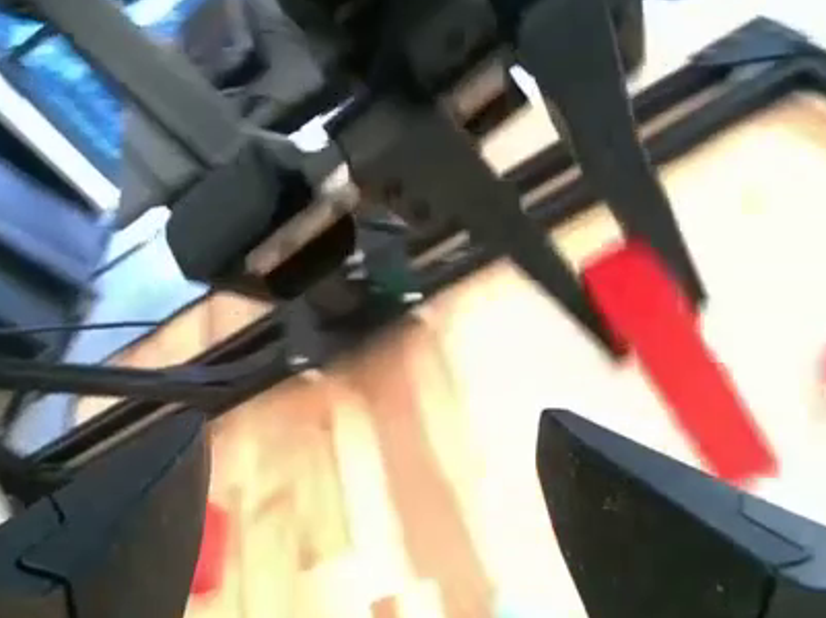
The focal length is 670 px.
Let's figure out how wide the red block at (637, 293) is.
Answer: around 14 mm
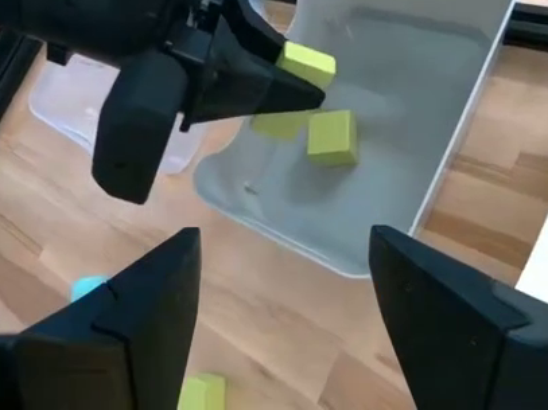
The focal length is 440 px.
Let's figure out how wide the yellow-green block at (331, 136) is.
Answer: around 33 mm
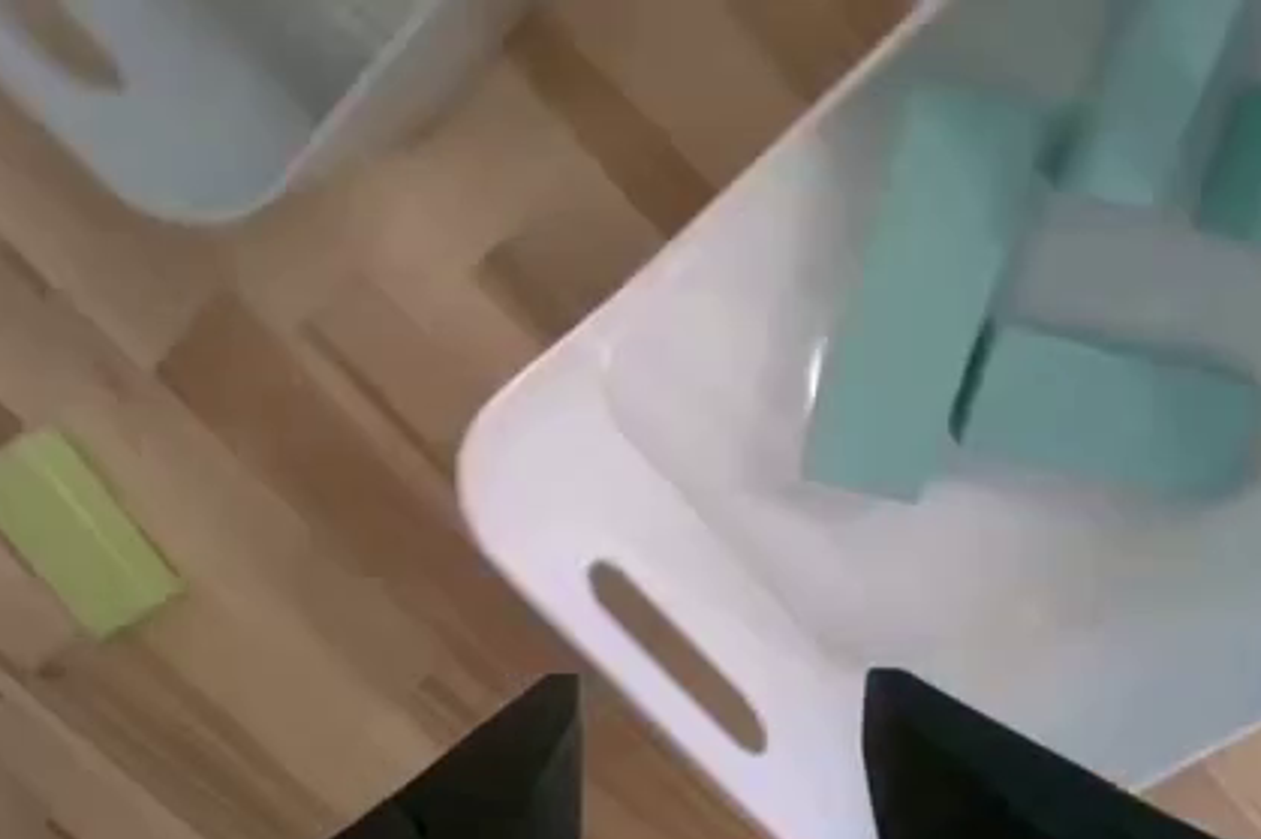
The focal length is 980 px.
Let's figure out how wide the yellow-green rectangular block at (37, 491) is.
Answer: around 33 mm
